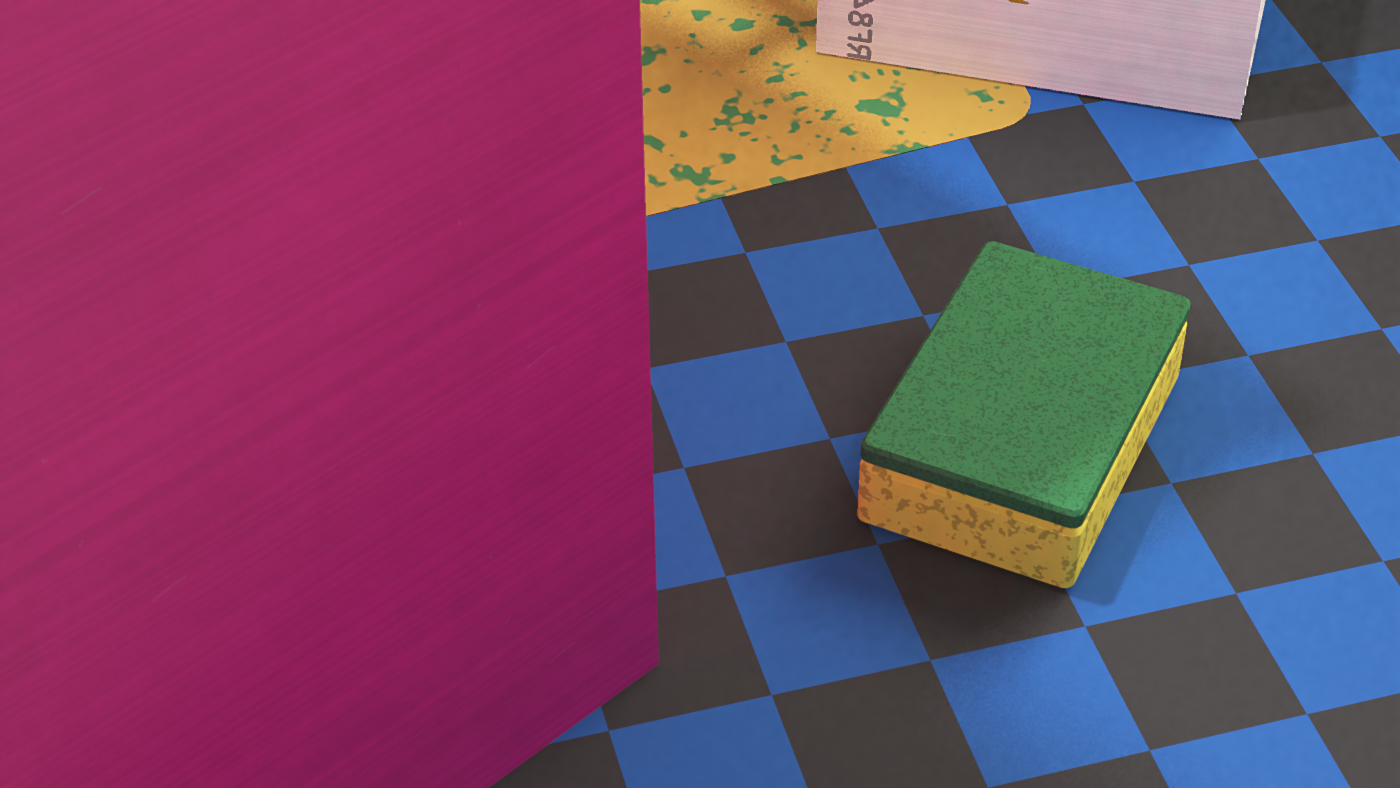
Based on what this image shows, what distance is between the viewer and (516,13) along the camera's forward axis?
43.2 centimetres

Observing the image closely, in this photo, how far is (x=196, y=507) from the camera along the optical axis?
17.23 inches

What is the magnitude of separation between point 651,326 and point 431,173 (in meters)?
0.236

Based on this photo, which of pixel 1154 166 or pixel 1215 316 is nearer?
pixel 1215 316

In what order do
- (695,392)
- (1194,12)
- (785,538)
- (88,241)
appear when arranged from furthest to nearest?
(1194,12) → (695,392) → (785,538) → (88,241)

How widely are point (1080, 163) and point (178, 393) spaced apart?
36.8cm

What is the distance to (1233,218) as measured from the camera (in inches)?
27.64

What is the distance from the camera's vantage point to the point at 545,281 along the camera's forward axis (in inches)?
18.77

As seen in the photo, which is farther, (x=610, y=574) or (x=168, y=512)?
(x=610, y=574)

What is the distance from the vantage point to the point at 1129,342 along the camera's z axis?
0.622m

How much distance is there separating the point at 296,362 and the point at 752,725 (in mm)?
176

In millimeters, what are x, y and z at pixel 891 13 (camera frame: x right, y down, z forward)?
(58, -115, 744)

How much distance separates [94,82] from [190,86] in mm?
18

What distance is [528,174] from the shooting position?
0.457 m

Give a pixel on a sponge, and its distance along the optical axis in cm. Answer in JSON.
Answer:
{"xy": [1023, 413], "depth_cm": 60.4}

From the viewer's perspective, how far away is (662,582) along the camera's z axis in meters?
0.601

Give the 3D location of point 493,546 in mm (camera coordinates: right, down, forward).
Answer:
(-43, 31, 509)

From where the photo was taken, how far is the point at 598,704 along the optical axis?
1.873ft
